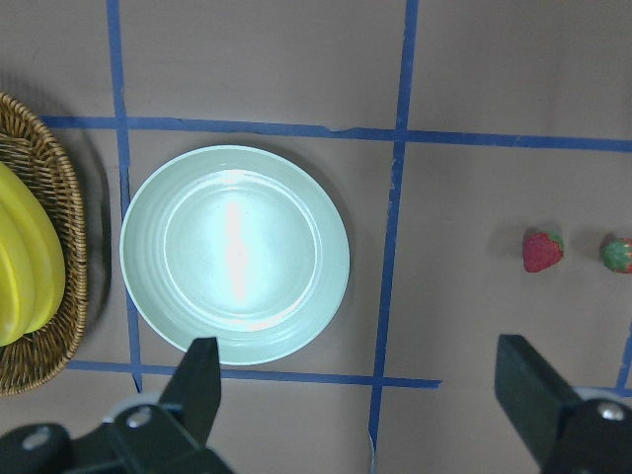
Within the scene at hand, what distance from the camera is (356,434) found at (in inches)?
18.40

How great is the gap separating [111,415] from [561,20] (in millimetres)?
546

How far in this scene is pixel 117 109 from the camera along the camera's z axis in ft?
1.272

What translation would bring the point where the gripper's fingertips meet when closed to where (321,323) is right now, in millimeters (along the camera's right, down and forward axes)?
(-13, 39, 253)

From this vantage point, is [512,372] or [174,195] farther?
[174,195]

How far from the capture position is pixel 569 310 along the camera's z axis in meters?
0.430

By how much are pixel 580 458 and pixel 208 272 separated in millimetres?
368

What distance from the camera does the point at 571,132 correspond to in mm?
388

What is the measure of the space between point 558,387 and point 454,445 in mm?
407

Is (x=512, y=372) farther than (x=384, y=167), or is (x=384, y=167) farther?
(x=384, y=167)

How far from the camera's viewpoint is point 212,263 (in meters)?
0.415

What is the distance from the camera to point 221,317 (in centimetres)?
42.6

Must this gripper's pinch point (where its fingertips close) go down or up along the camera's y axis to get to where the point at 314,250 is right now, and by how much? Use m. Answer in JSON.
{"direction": "up", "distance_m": 0.026}

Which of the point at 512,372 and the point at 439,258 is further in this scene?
the point at 439,258

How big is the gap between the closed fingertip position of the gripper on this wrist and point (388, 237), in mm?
261

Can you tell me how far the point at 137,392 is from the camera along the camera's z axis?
18.05 inches

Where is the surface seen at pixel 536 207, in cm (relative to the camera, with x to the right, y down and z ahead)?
(18.7, -2.5, 40.5)

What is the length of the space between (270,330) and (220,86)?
0.218 meters

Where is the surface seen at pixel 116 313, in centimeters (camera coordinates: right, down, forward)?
(-19.6, 7.3, 43.6)

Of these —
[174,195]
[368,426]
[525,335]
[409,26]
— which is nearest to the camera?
[409,26]

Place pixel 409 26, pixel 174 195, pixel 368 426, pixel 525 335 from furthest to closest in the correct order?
pixel 368 426
pixel 525 335
pixel 174 195
pixel 409 26

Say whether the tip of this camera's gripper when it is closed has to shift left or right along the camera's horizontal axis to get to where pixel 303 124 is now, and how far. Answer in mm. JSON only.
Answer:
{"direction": "left", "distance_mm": 28}

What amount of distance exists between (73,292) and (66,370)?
108 millimetres

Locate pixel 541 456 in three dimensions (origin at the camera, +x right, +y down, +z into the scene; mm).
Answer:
(54, 54, 113)

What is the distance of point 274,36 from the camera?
371mm

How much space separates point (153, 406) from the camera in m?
0.104

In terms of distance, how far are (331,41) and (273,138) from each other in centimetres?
9.1
